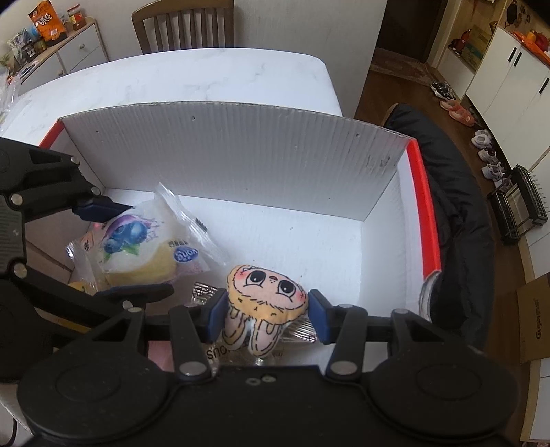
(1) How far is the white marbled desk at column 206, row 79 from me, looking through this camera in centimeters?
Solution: 33.6 cm.
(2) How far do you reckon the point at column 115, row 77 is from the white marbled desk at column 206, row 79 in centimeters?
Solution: 21.3 cm.
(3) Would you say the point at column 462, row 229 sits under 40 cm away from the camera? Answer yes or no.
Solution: Yes.
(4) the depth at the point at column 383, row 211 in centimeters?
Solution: 17.7 cm.
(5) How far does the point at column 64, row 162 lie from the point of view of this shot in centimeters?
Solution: 11.7 cm.
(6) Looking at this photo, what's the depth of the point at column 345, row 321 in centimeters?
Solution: 8.6 cm.
